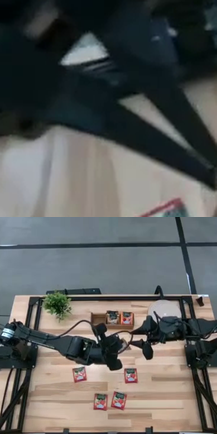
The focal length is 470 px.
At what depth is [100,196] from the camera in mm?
538

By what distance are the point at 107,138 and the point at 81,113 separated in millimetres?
10

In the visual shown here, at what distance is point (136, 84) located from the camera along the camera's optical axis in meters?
0.14

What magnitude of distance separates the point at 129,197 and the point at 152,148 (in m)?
0.39

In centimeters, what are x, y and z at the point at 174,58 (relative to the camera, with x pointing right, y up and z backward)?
(9.1, 6.9, -65.8)

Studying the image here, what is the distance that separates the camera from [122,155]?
0.58 m

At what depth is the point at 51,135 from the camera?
0.67 metres

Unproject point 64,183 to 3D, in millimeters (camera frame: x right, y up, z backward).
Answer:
(-50, -89, -581)

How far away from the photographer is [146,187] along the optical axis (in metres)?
0.52

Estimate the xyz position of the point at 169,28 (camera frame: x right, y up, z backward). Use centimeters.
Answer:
(8.5, 10.8, -65.2)

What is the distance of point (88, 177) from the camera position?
57.0 cm

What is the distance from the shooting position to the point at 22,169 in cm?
63.3

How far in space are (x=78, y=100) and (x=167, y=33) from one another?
53.8 centimetres

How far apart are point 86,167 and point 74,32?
0.43m

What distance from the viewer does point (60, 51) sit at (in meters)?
0.17

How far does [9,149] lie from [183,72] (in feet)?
0.84

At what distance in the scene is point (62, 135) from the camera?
659mm
